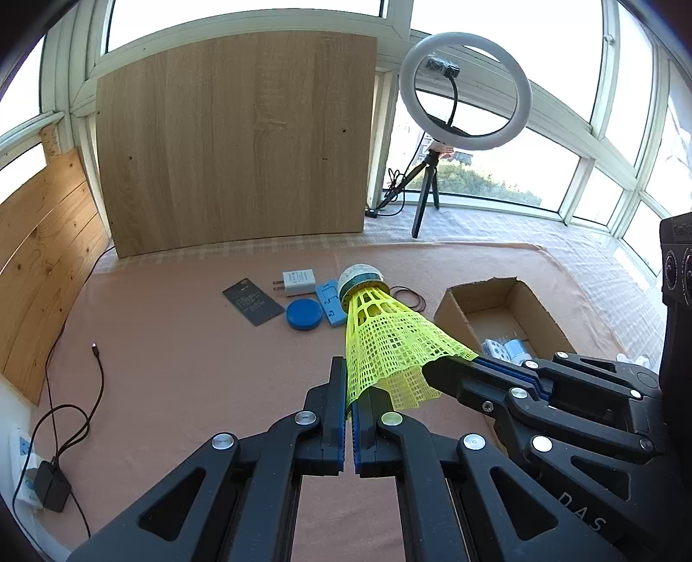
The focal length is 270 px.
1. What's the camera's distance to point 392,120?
Approx. 49 centimetres.
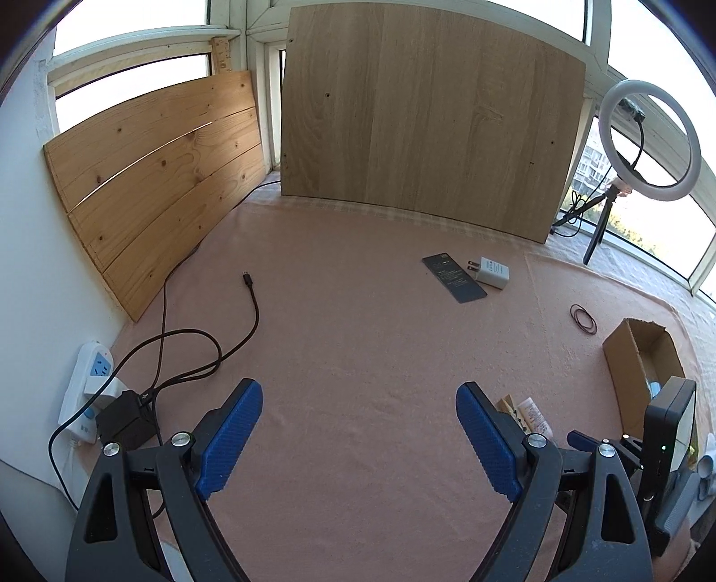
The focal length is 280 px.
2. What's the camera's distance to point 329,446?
Approx. 22 centimetres.
